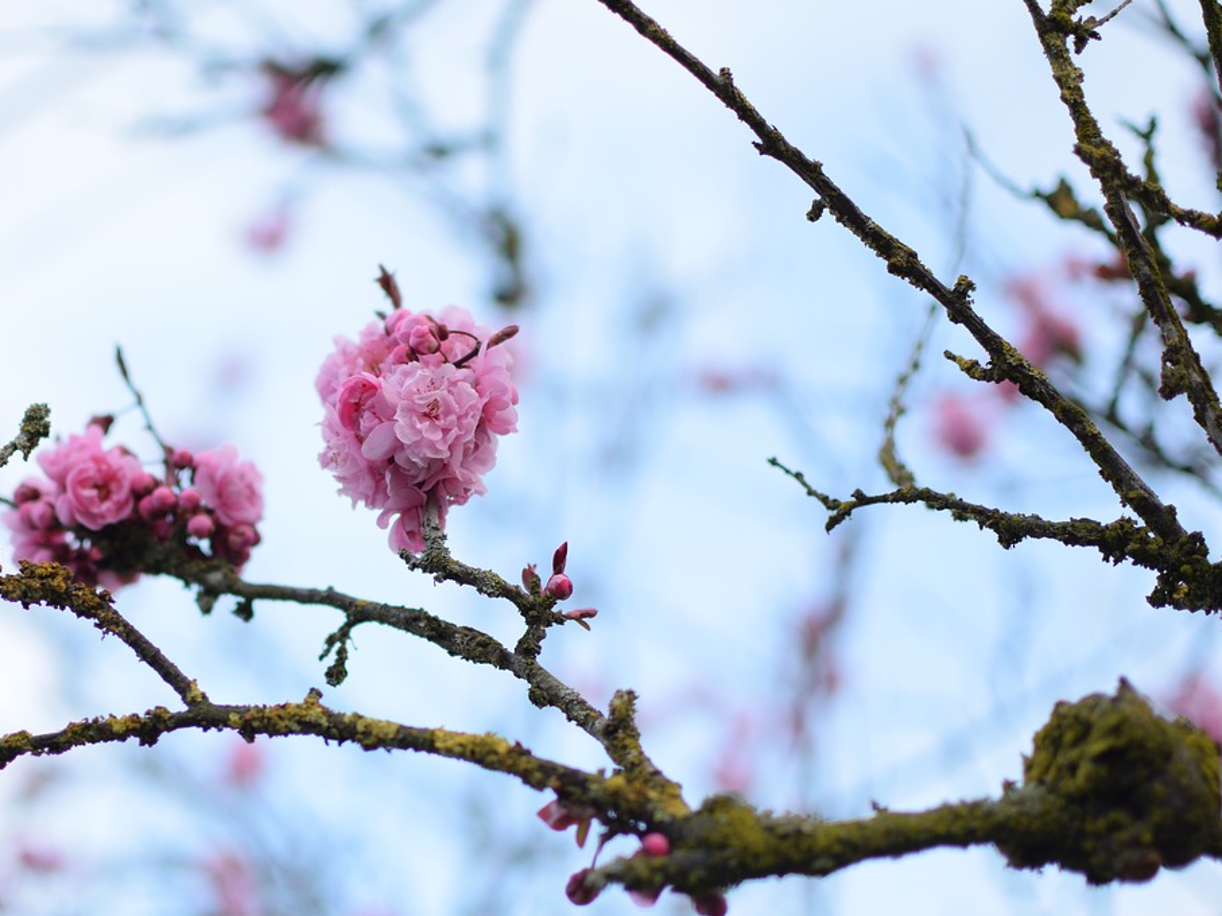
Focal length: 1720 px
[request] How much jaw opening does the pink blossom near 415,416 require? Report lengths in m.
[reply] 0.064
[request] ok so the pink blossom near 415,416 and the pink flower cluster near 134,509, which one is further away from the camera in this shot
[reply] pink flower cluster
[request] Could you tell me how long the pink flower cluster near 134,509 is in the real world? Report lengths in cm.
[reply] 8.7
